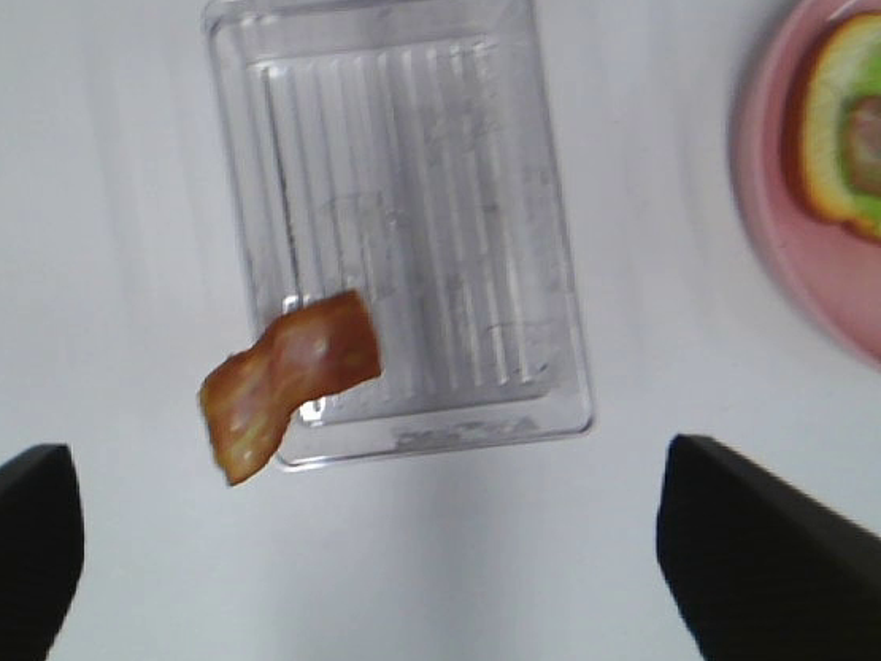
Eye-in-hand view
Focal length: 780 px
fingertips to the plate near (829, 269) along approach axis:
0.229 metres
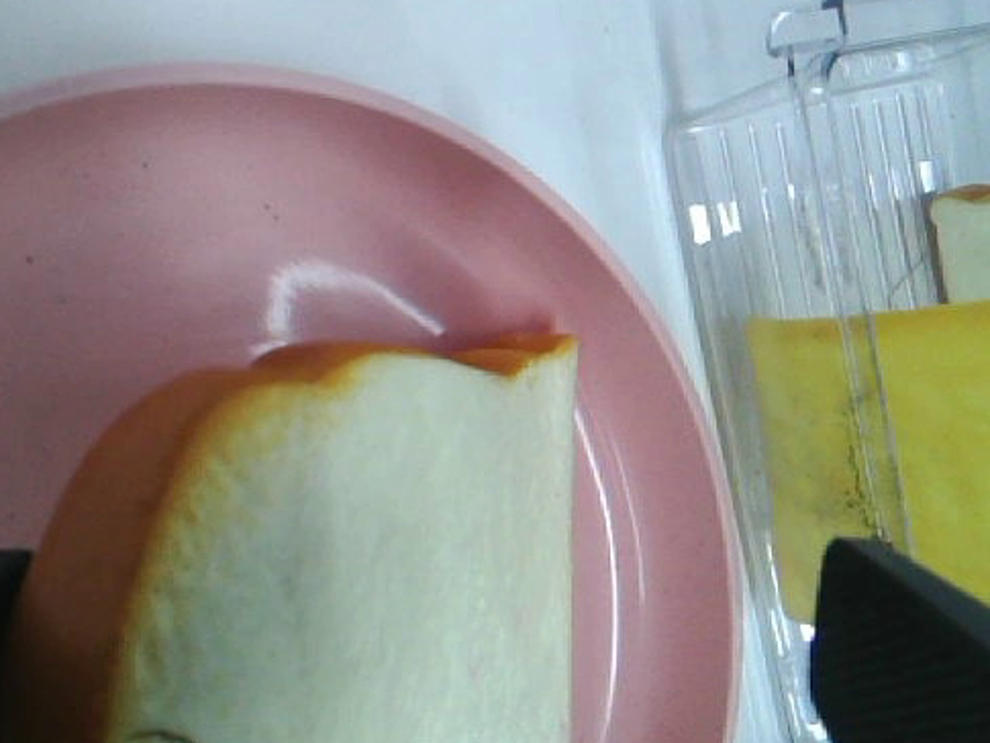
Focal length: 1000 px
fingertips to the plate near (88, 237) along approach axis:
0.062 metres
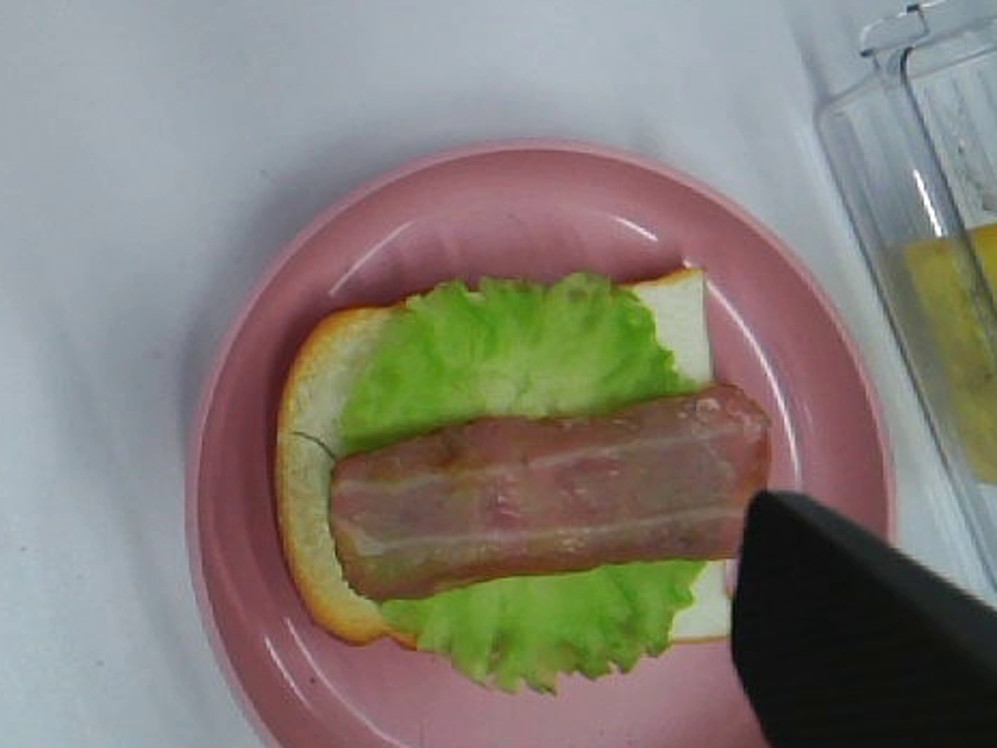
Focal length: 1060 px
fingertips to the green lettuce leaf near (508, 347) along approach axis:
0.178 metres
